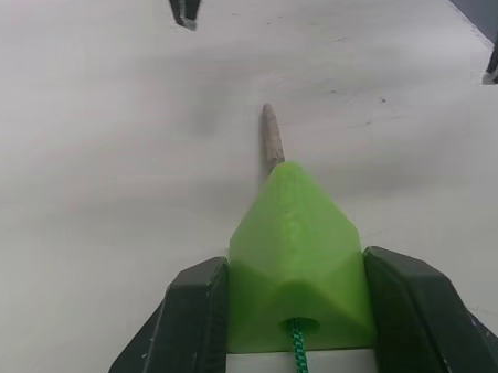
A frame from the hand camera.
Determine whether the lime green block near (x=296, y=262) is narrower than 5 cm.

Yes

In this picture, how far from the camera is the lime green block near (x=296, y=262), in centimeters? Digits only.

8.0

